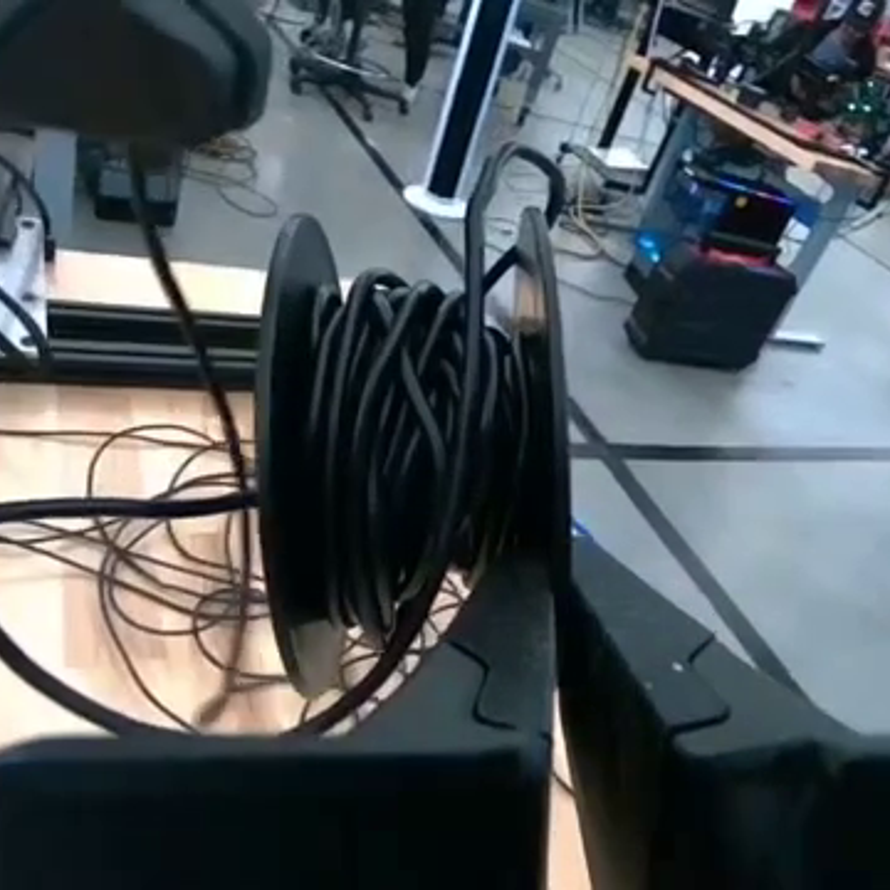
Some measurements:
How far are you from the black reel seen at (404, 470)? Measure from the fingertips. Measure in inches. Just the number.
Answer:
1.0
